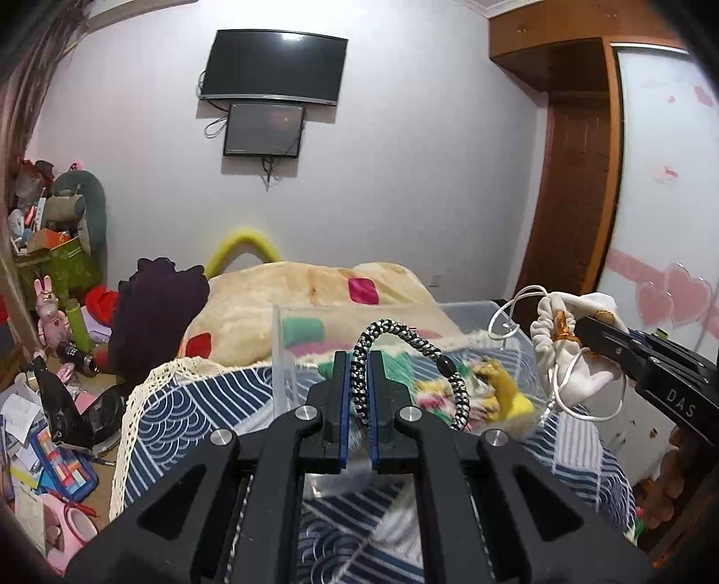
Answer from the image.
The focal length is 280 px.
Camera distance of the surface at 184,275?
71.4 cm.
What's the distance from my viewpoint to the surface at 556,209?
168.3 cm.
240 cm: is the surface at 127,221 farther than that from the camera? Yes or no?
No.
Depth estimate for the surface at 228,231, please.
135.6 cm.
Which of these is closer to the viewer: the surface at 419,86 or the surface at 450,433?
The surface at 450,433.
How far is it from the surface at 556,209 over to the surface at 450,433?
229.6 cm.
